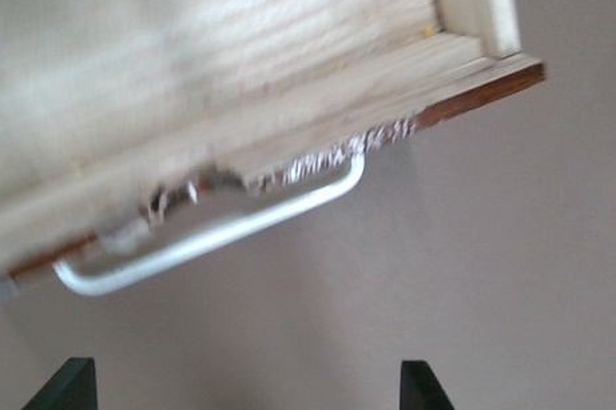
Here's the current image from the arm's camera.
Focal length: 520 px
<question>Where is the handle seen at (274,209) left-right relative to the gripper fingers, and how far? No need to be exact.</question>
<answer>That's 7 millimetres to the right.</answer>
<question>how far ahead along the gripper direction is the handle
No need to be exact.</question>
<answer>Approximately 113 millimetres.</answer>
<question>Vertical offset of the handle w.r.t. gripper axis, gripper frame. No need to be exact.</question>
<answer>You need 43 millimetres up.</answer>
